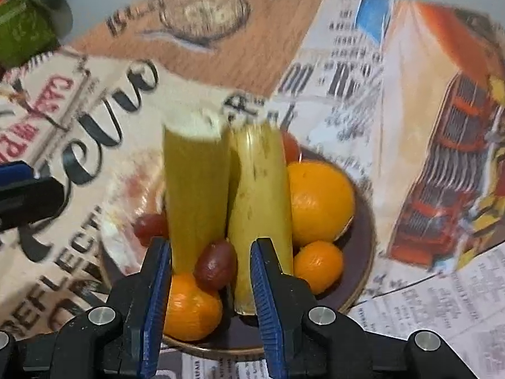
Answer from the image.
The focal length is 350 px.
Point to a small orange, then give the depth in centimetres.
(192, 314), 16.8 centimetres
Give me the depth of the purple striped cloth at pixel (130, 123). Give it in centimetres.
No purple striped cloth in this image
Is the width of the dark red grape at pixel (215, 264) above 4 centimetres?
No
